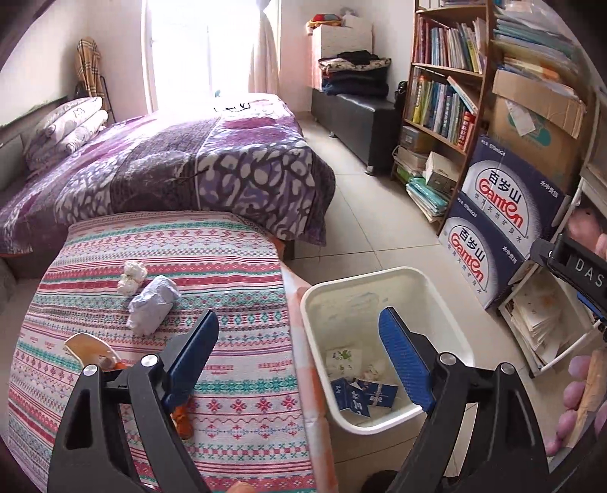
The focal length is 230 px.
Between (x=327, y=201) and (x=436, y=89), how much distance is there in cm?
76.7

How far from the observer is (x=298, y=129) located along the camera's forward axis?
695 millimetres

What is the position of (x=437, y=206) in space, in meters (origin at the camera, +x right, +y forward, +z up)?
(0.531, 0.773, 0.173)

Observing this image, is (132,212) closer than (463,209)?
Yes

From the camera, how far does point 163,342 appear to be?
258 mm

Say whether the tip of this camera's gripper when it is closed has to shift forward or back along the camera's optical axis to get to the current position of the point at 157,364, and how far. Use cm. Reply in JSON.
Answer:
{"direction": "back", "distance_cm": 6.6}

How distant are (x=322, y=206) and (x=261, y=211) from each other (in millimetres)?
153

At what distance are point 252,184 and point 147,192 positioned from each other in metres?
0.26

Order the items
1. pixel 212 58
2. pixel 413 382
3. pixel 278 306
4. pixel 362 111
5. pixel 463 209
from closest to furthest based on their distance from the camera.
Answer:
pixel 413 382 < pixel 278 306 < pixel 463 209 < pixel 362 111 < pixel 212 58

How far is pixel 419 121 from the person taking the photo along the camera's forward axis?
2.800 ft

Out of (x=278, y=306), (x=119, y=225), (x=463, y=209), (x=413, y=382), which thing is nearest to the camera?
(x=413, y=382)

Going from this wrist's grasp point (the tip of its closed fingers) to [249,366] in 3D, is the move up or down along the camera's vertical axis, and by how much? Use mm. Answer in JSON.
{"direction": "down", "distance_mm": 101}

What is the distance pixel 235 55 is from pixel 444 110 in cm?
209.8

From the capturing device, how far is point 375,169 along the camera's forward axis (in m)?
1.17

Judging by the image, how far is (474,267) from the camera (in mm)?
628

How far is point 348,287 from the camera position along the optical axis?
0.35 metres

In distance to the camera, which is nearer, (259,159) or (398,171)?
(259,159)

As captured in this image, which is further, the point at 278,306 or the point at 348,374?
the point at 348,374

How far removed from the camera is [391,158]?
3.628 ft

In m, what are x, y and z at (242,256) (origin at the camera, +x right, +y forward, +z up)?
(-0.094, 0.383, -0.009)

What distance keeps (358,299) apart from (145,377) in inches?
14.03

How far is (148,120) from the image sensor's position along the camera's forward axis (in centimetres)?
110.2

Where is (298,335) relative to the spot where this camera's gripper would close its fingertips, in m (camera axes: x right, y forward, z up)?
(-0.001, 0.148, -0.071)

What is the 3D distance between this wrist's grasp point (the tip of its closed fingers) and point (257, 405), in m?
0.16

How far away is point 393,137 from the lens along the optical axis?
1.02 m

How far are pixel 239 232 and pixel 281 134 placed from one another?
33.4cm

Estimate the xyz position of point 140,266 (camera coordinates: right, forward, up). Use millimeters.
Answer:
(-258, 317, -24)
